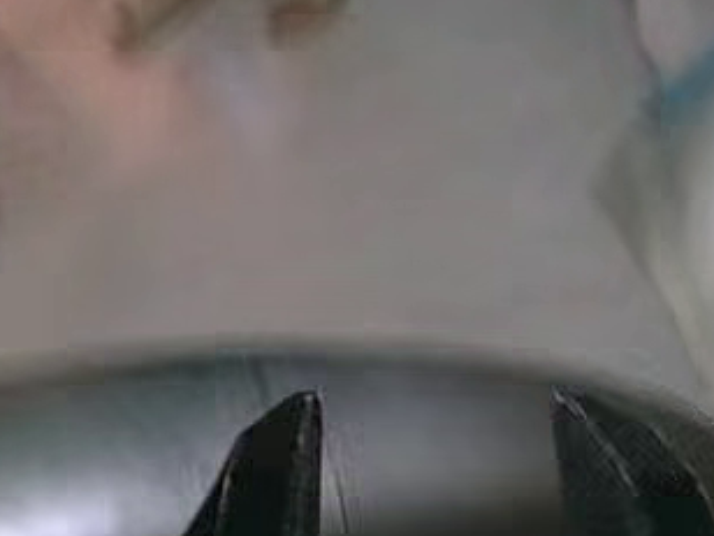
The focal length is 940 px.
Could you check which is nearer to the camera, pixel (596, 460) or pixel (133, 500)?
pixel (596, 460)
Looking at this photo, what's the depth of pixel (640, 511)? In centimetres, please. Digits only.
8.3
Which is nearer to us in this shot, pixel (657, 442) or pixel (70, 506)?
pixel (657, 442)
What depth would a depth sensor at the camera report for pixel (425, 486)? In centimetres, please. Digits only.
22.7
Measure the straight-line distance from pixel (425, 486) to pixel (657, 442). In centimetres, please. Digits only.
13.9
